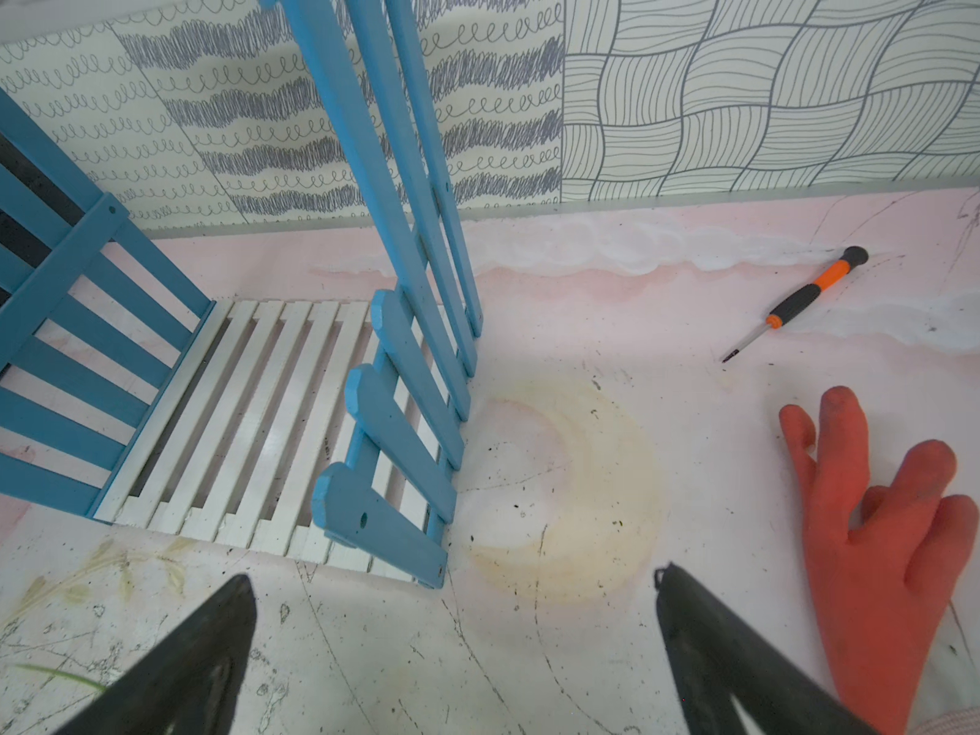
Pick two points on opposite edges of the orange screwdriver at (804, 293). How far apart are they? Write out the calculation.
Actual size ≈ 13.1 cm
Opposite edges: (727, 354), (863, 249)
Size in the image = √((863 − 727)² + (354 − 249)²) = 172 px
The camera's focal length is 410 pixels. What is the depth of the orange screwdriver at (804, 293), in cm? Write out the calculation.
Depth = focal length × actual size / size in the image = 410 × 13.1 / 172 = 31.2 cm
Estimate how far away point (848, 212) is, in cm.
35.4
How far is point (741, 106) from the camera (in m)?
0.35
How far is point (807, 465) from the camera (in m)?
0.24
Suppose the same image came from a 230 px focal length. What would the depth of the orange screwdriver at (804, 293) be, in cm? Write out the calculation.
Depth = focal length × actual size / size in the image = 230 × 13.1 / 172 = 17.5 cm
